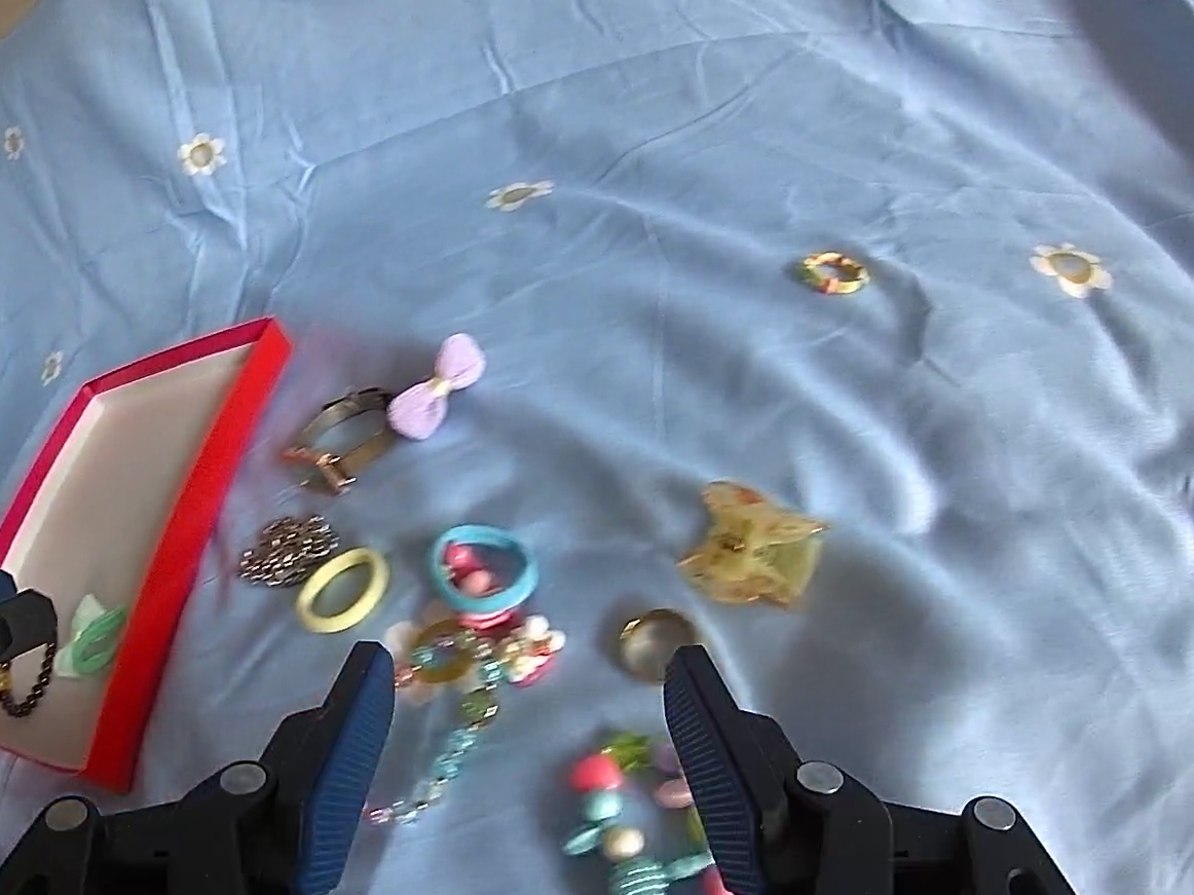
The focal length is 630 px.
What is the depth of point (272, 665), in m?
0.22
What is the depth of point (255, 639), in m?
0.24
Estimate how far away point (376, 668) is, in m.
0.11
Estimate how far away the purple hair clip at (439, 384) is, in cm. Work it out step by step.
True size ≈ 5.0 cm
Edge pixels: (398, 432), (476, 344)
Size in the image = √((476 − 398)² + (432 − 344)²) = 118 px
Distance from the camera = focal length × true size / size in the image = 630 × 5.0 / 118 = 26.7 cm
